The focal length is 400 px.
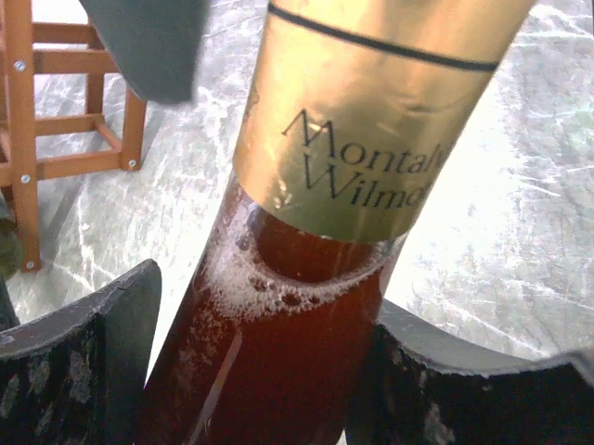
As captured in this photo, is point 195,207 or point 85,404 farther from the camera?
point 195,207

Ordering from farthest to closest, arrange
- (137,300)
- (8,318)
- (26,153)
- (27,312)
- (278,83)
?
(27,312)
(26,153)
(8,318)
(137,300)
(278,83)

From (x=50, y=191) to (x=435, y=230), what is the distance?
0.45 m

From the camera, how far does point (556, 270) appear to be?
255 mm

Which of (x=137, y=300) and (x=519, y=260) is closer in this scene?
(x=137, y=300)

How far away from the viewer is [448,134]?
0.07 metres

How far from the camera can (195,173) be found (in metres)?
0.40

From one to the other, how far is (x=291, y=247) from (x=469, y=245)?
0.24 m

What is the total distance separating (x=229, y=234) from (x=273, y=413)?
0.04 meters

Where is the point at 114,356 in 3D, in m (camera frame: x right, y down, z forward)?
(-0.045, 0.033, 0.094)

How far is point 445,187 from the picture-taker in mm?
303

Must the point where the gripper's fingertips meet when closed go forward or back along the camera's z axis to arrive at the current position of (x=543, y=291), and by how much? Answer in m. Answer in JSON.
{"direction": "forward", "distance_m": 0.103}

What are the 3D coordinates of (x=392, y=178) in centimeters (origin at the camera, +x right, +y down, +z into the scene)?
(1.5, -0.7, 6.6)

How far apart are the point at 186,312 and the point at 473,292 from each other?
0.23 m

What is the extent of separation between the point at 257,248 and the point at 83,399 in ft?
0.16

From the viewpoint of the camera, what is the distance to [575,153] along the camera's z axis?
0.932 feet

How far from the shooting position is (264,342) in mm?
75

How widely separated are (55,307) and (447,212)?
1.219ft

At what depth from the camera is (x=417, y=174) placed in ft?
0.22

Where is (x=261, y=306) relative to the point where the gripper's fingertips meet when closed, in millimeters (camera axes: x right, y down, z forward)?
(13, -3, -75)

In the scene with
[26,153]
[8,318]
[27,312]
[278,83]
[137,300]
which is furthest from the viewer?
[27,312]

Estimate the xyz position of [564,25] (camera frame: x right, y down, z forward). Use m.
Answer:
(0.210, -0.156, 0.334)

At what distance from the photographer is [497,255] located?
0.27 m

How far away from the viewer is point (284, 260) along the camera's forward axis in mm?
70

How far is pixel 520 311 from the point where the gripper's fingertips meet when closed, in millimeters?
187

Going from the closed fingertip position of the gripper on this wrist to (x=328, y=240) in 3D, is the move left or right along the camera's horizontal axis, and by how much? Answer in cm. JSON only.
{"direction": "right", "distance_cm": 2.5}

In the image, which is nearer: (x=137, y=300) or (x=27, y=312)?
(x=137, y=300)
